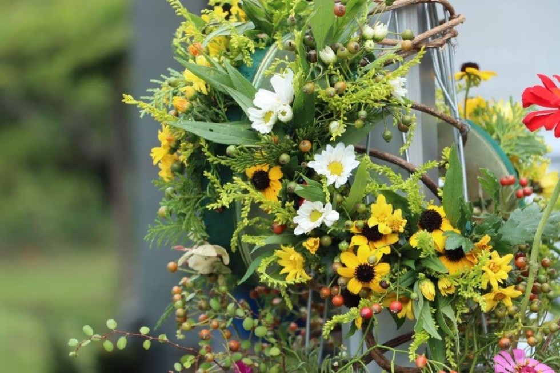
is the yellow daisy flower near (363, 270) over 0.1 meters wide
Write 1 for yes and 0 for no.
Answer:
0
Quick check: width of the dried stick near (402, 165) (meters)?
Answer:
0.007 meters
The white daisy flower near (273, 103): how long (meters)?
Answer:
0.056 meters
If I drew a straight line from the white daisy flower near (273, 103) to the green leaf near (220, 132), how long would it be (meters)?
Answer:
0.051 meters
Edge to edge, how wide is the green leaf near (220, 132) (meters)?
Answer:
0.017 meters
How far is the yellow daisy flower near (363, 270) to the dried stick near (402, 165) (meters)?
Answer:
0.103 meters
